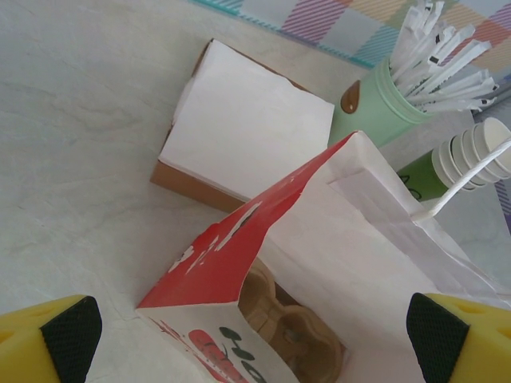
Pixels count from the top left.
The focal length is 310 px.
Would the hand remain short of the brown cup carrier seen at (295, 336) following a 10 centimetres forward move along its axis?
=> yes
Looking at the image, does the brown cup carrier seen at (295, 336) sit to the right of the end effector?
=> yes
